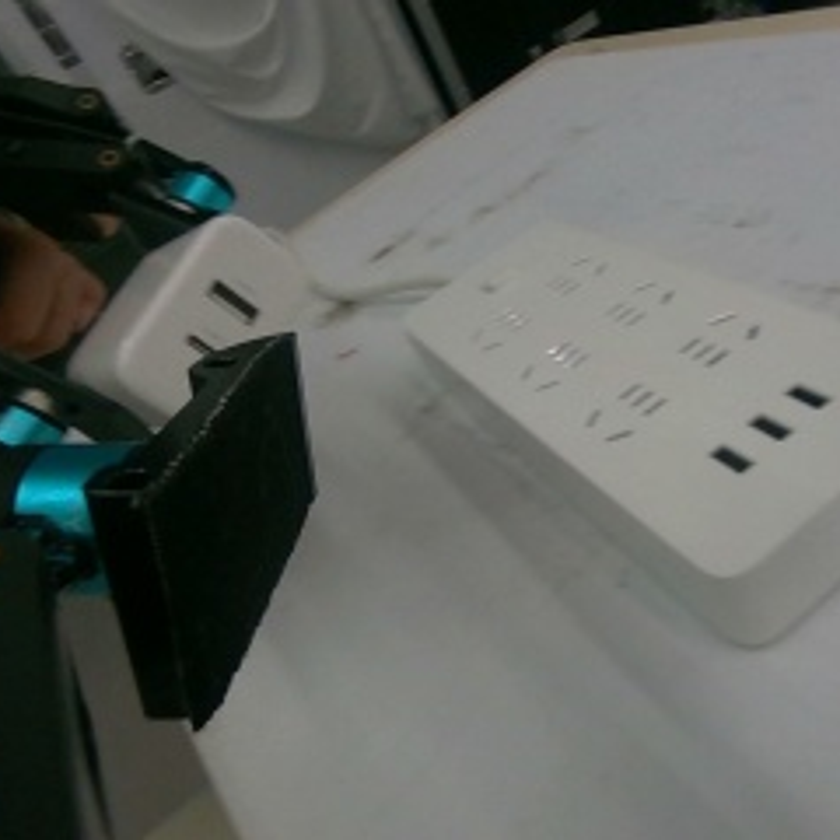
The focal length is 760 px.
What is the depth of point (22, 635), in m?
0.057
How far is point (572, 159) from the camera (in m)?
0.483
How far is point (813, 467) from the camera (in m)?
0.183
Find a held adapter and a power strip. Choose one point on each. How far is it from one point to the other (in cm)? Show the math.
Held adapter: at (194, 306), depth: about 16.6 cm
Power strip: at (635, 421), depth: about 22.2 cm
Offset in the image plane: about 10.8 cm
Depth offset = 22.2 - 16.6 = 5.6 cm
Total distance = sqrt(offset in the image plane^2 + depth offset^2) = sqrt(10.8^2 + 5.6^2) = 12.2 cm
